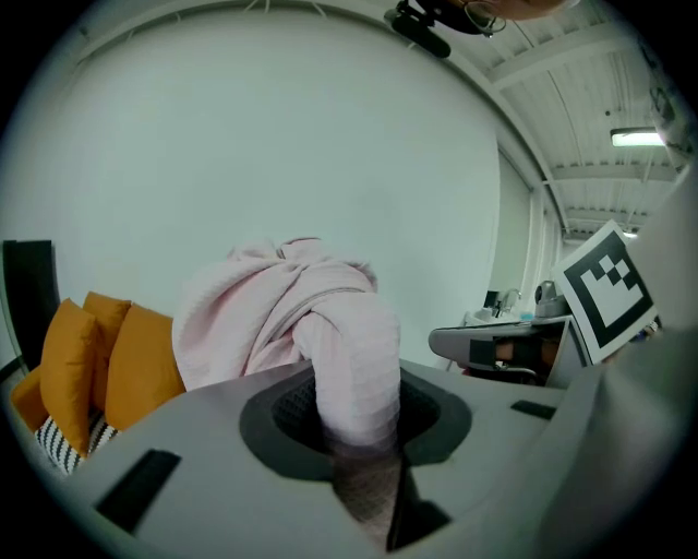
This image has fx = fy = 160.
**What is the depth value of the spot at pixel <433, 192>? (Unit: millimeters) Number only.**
771

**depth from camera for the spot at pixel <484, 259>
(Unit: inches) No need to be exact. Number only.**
41

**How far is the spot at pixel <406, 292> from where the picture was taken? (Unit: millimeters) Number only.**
830

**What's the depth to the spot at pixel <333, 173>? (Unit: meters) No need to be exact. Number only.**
0.60

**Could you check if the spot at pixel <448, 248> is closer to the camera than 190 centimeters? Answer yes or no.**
Yes

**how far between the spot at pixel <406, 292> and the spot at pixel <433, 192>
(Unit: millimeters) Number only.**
557

